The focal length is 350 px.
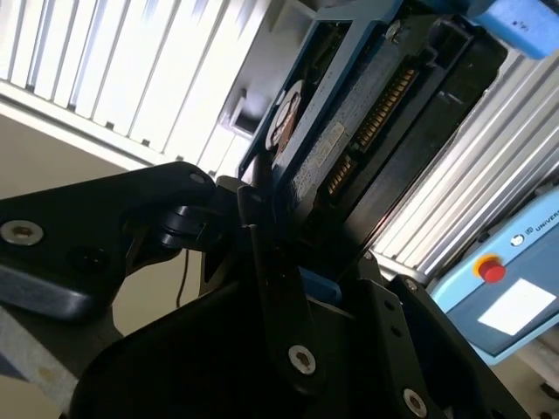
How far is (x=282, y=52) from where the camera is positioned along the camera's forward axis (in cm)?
34.1

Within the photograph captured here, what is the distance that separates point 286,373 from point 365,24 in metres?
0.112

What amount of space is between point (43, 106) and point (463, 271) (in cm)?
53.3

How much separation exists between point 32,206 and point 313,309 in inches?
2.78

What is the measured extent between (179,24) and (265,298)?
33.3 centimetres

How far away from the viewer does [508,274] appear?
462 millimetres

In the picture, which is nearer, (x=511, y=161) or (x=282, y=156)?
(x=282, y=156)

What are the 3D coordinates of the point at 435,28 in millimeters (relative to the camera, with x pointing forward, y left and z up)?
(89, -41, 47)

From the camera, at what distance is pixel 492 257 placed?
43.8 centimetres

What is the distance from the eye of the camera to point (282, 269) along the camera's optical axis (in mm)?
90

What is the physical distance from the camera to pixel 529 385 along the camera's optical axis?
2108mm

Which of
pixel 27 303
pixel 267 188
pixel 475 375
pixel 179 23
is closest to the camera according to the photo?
pixel 27 303

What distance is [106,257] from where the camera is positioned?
72 mm

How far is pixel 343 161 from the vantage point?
10.9 centimetres

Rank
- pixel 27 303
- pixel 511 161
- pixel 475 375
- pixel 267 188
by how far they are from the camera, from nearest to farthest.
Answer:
pixel 27 303 < pixel 475 375 < pixel 267 188 < pixel 511 161

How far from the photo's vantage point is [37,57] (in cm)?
33.7

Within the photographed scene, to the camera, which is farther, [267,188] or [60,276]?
[267,188]

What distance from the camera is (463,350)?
97 mm

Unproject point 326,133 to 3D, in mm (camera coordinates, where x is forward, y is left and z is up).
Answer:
(124, -17, 27)

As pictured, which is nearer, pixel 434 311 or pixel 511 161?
pixel 434 311

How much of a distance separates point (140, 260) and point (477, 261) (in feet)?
1.504

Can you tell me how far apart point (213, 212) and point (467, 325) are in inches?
20.98

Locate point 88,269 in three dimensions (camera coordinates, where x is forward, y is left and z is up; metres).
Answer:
(0.067, 0.037, -0.012)
